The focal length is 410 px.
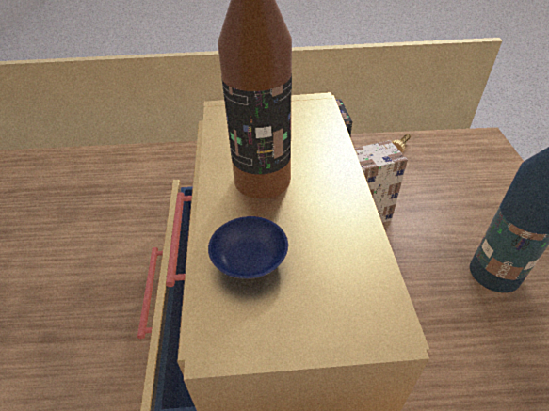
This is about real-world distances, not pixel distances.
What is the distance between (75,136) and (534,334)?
4.060 feet

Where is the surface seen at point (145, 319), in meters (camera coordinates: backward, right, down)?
(-0.612, -0.197, 0.174)

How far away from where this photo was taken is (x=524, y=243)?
2.082 ft

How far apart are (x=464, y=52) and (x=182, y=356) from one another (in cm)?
107.3

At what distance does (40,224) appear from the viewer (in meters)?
0.868

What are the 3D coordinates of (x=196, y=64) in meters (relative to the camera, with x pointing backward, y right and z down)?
(-1.080, -0.208, -0.376)

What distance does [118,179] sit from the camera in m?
0.972

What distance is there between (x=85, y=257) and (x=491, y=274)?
2.484 feet

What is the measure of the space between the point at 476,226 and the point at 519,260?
0.607ft

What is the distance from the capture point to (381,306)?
40.2cm

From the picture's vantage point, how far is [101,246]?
818 mm

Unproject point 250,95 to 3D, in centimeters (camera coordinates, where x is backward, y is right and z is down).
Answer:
(-41.7, -2.5, -11.3)

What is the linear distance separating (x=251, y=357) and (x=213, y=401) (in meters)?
0.070

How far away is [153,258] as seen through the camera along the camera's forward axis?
0.696m

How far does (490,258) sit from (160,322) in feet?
1.789

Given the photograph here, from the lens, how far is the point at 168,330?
56.7 centimetres

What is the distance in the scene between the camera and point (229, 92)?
42.8 centimetres

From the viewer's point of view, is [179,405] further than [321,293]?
Yes

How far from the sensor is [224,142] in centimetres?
60.8
